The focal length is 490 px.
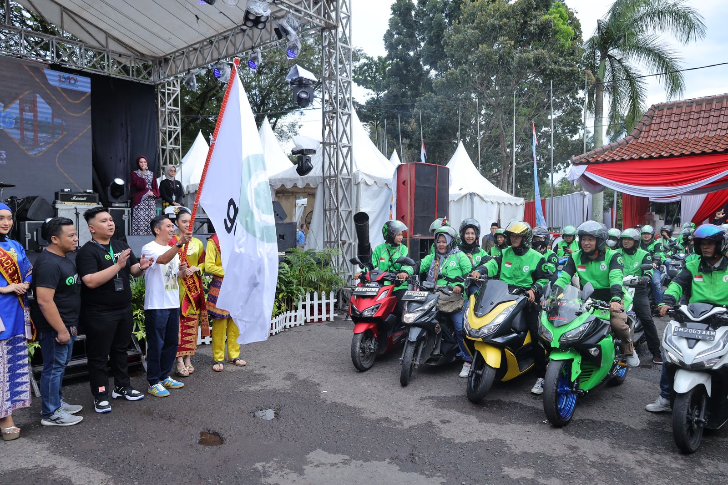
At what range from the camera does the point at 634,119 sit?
61.9 feet

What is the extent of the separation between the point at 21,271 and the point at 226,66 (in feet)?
29.9

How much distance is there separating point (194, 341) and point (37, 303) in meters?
2.01

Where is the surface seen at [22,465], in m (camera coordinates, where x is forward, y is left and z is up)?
(3.51, 2.44, -1.59)

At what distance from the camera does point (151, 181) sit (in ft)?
36.9

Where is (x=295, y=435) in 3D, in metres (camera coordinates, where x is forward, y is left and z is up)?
(4.06, 0.57, -1.60)

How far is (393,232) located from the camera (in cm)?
652

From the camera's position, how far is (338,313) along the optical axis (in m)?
9.48

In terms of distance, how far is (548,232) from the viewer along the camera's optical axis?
7.66 m

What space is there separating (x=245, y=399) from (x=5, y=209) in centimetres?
269

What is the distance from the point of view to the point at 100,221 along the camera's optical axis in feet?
14.0

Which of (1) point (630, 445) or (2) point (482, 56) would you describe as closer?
(1) point (630, 445)

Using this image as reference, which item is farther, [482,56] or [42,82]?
[482,56]

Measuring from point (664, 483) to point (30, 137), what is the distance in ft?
42.2

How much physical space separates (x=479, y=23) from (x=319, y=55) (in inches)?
359

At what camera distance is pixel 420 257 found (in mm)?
12461

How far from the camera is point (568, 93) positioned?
79.9 ft

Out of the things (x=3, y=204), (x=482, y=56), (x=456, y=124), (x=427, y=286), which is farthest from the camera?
(x=456, y=124)

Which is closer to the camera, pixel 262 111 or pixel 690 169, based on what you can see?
pixel 690 169

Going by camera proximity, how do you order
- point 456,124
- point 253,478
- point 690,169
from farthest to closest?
point 456,124 > point 690,169 > point 253,478

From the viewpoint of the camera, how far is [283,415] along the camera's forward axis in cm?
451

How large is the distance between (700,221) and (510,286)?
11283 millimetres

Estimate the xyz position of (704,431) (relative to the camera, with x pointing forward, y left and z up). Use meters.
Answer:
(4.21, -2.91, -1.62)
